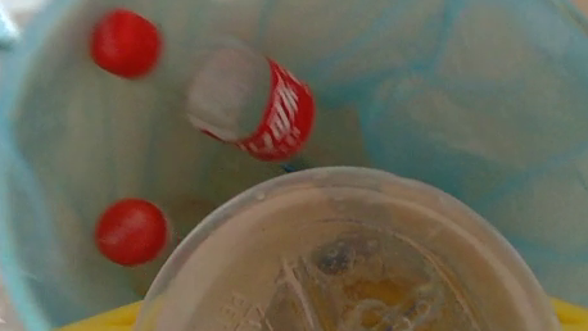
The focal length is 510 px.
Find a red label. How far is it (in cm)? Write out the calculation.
Position in the image: (283, 131)
Edges: (263, 159), (296, 78)
Apparent size = sqrt((296 - 263)^2 + (159 - 78)^2) = 87 px
Real size: about 5.3 cm
Distance from the camera = focal length * real size / apparent size = 510 * 5.3 / 87 = 31.1 cm
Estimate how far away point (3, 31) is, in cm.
54.8
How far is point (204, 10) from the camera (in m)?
0.28
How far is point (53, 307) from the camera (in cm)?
16.1
